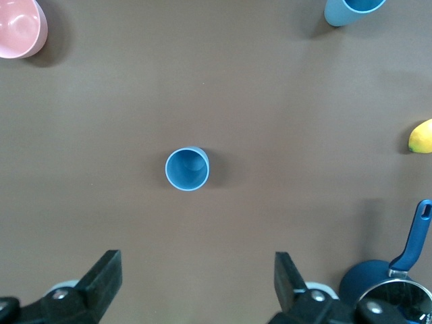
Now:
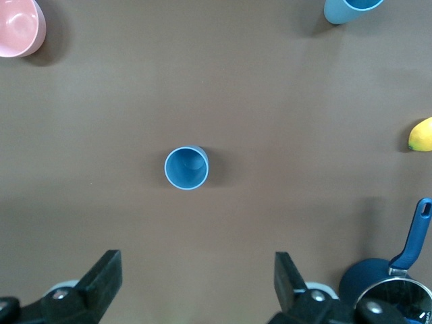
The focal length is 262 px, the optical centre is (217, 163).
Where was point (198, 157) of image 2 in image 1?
[199, 158]
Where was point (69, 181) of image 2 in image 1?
[70, 182]
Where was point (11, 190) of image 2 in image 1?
[11, 191]
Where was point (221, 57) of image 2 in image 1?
[221, 58]
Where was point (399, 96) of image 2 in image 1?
[400, 98]
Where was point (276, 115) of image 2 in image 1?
[276, 116]
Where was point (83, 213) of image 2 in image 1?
[83, 214]
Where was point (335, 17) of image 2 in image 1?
[335, 19]
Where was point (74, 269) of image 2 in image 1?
[74, 269]
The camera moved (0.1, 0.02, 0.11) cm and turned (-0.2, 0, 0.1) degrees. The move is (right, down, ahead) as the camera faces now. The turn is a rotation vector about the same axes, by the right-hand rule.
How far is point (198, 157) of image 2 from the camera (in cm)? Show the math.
In image 1: (199, 158)
Lens distortion: small
Without the rotation = (199, 158) rotated by (0.2, 0, -0.1) degrees = (199, 157)
Parallax in x = 199 - 198 = 1 px, too small to triangulate
Depth: about 56.5 cm
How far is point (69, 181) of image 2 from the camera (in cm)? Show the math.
In image 1: (70, 182)
Lens distortion: small
Without the rotation = (70, 182) rotated by (0.2, 0, -0.1) degrees = (70, 181)
Parallax in x = 70 - 69 = 1 px, too small to triangulate
Depth: about 59.1 cm
